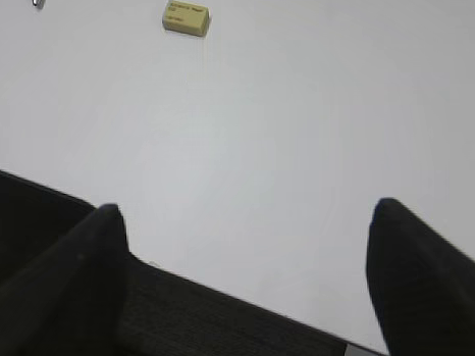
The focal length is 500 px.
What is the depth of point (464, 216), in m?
0.325
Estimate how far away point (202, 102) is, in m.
0.362
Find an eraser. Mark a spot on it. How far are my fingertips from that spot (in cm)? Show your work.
Where the fingertips would meet: at (251, 240), depth ≈ 12.1 cm
Eraser: at (182, 16), depth ≈ 38.1 cm
Ahead = object depth - fingertip depth = 38.1 - 12.1 = 26.0 cm
Right of the fingertips ≈ -5.4 cm
Down from the fingertips ≈ -11.6 cm
Total distance = sqrt(ahead^2 + right^2 + down^2) = sqrt(26.0^2 + (-5.4)^2 + (-11.6)^2) = 29.0 cm
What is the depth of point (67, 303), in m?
0.085
